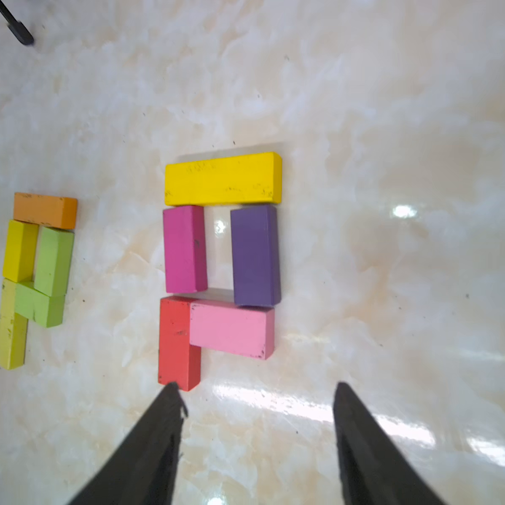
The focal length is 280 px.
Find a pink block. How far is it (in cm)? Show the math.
Pixel: (229, 328)
Edges: (229, 352), (235, 305)
Apparent size = √((235 - 229)² + (352 - 305)²) = 47 px
Real size ≈ 3.1 cm
Distance = focal length · real size / apparent size = 280 · 3.1 / 47 = 18.5 cm
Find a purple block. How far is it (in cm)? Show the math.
Pixel: (254, 228)
Edges: (232, 257), (278, 255)
Apparent size = √((278 - 232)² + (257 - 255)²) = 46 px
Real size ≈ 3.1 cm
Distance = focal length · real size / apparent size = 280 · 3.1 / 46 = 18.9 cm
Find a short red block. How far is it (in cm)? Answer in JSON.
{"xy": [178, 354], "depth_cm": 21.0}
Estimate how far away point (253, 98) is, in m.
0.208
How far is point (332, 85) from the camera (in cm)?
18.5
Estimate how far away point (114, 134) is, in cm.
26.7
